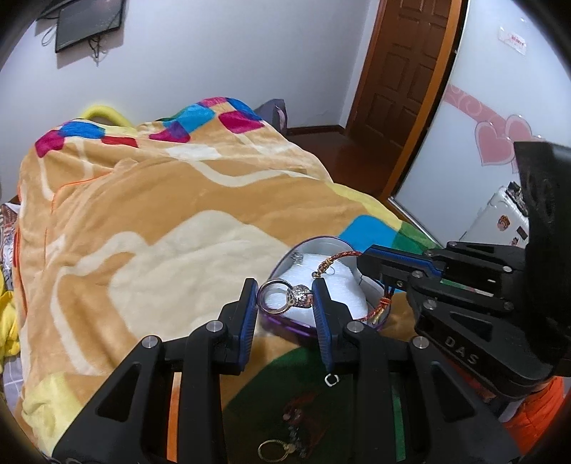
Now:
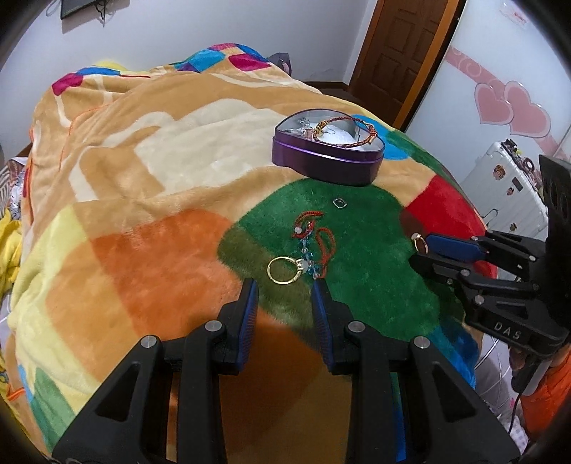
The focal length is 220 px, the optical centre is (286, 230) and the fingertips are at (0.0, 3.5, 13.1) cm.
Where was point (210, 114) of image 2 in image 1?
[187, 238]
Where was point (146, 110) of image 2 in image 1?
[116, 227]
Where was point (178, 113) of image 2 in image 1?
[151, 234]
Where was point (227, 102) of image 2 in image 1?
[207, 217]
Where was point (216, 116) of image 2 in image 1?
[194, 241]
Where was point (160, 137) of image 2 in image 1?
[135, 268]
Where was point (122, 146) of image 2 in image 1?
[97, 276]
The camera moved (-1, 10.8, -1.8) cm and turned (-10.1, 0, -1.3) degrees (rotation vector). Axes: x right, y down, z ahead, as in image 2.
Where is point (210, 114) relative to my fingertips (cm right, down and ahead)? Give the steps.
Same point in image 1: (187, 238)
Lens distortion: too large to triangulate
Depth by eye: about 22.6 cm
Right of the camera: about -9.2 cm
Down from the camera: about -14.0 cm
From the fingertips = (right, down, depth) - fingertips = (-9.2, -14.0, 22.6) - (0.0, 3.5, 13.1) = (-9.2, -17.5, 9.5) cm
Between the fingers? no
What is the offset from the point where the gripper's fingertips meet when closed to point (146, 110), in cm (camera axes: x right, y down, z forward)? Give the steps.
Same point in image 1: (116, 227)
Lens distortion: too large to triangulate
Depth by eye: about 20.1 cm
Right of the camera: about -17.4 cm
Down from the camera: about -14.9 cm
From the fingertips = (right, down, depth) - fingertips = (-17.4, -14.9, 20.1) - (0.0, 3.5, 13.1) = (-17.4, -18.4, 7.0) cm
Between the fingers? no
